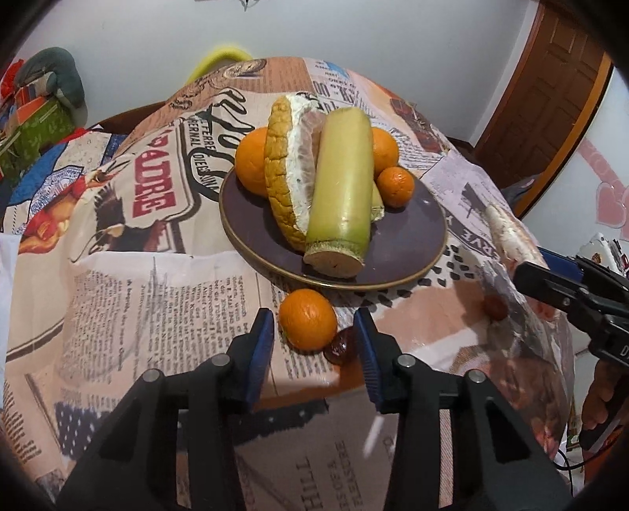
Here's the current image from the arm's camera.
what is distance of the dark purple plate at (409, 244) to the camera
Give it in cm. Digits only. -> 18.0
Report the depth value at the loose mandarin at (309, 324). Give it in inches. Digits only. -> 4.5
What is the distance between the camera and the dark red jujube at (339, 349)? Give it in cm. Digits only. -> 12.6
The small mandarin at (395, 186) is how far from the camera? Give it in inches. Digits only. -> 7.7
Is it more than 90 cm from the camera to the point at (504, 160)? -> Yes.
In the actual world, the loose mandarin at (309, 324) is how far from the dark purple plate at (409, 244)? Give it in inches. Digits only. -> 4.3
